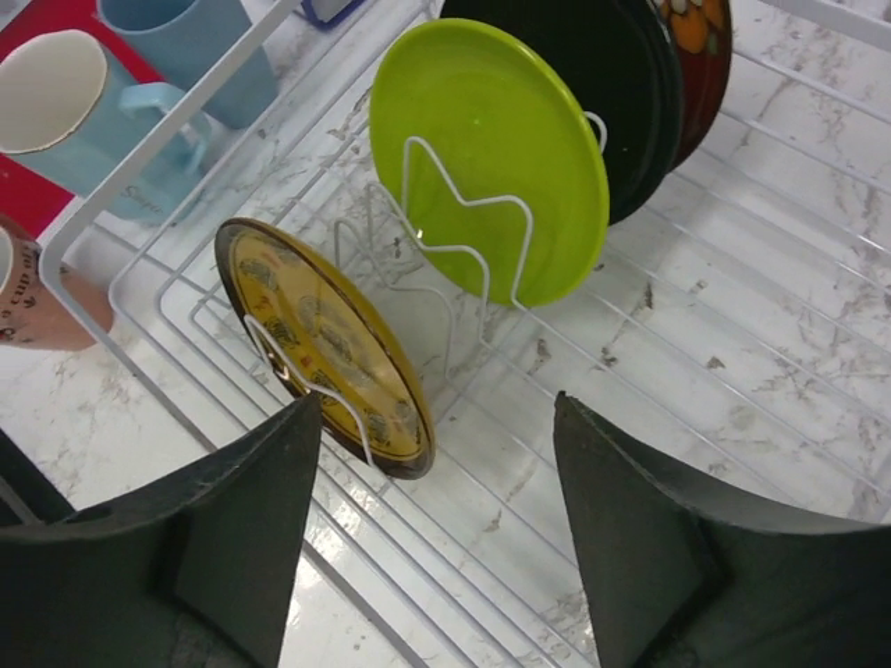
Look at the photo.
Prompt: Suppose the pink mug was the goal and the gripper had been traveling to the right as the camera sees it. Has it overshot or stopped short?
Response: Overshot

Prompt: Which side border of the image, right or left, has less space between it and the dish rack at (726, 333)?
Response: Right

